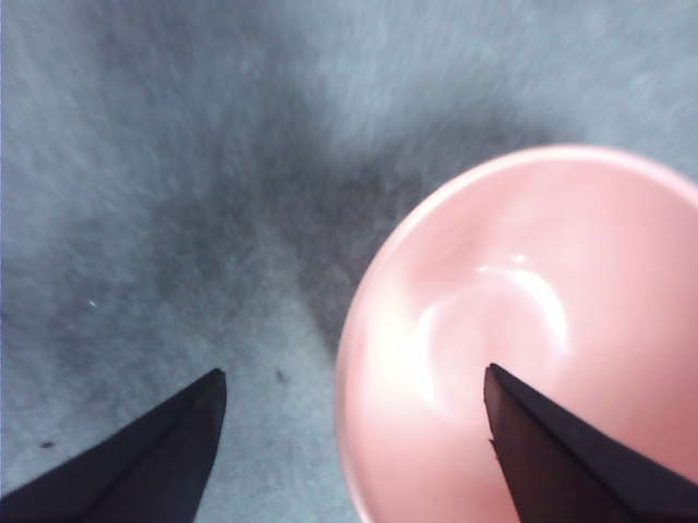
Q1. What's the range from the camera to the bowl near column 546, row 266?
A) 25.4 cm
B) 16.2 cm
C) 39.8 cm
A1. B

Q2. Is the bowl near column 546, row 266 left or right of the gripper, and by how much?
A) left 6.1 cm
B) right 6.1 cm
A2. B

Q3. How much higher or lower than the tool line is the bowl near column 546, row 266, as seen by the wrist camera? In centimetres, please.
A3. up 1.3 cm

